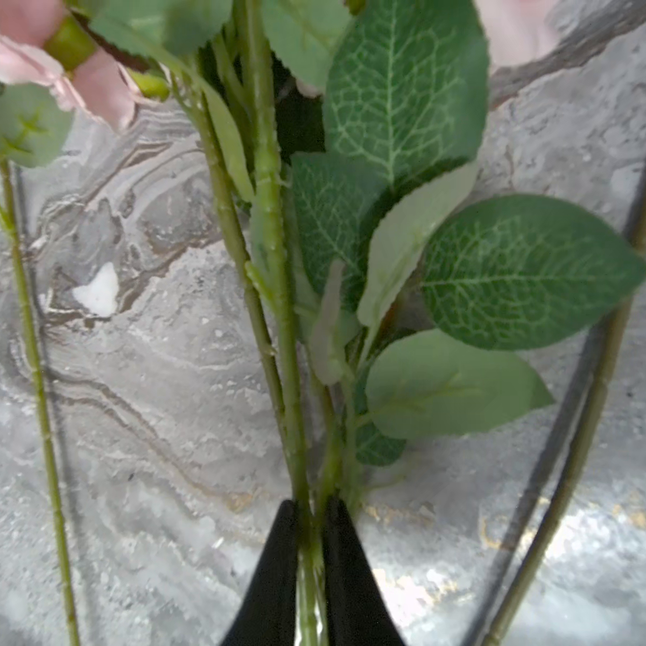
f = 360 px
Question: Quick one: is the pale pink bloom at (8, 30) leftward of the tool tip?
Answer: Yes

Question: Looking down the gripper's axis, how far ahead of the tips is the pale pink bloom at (8, 30) in cm?
Answer: 6.0 centimetres

Question: Using the camera on my hand, how far up or down is the pale pink bloom at (8, 30) from where I point in cm?
Answer: Up 11.0 centimetres

